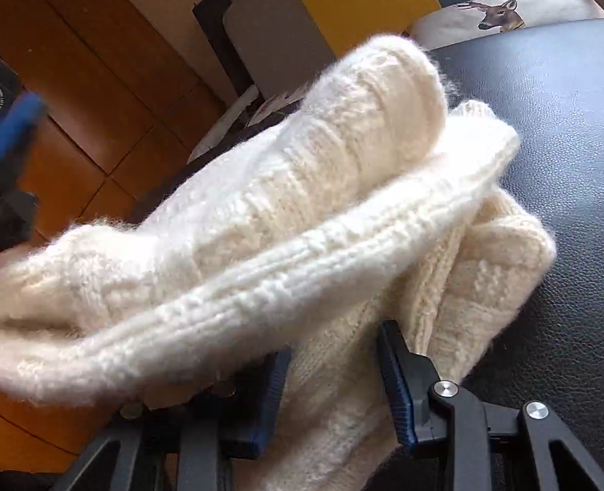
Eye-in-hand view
The spot at pixel column 186, row 97 has a depth from the camera of 1535 millimeters.
The distance from the camera to the spot at pixel column 333, row 12 exceeds that to the spot at pixel column 553, row 190 by 656 millimeters.
Measured in 3D, the distance from the spot at pixel column 186, row 97 to the spot at pixel column 135, row 146 is 424 millimeters.
The estimated depth of the spot at pixel column 568, row 321 from the camera is 77 millimeters.
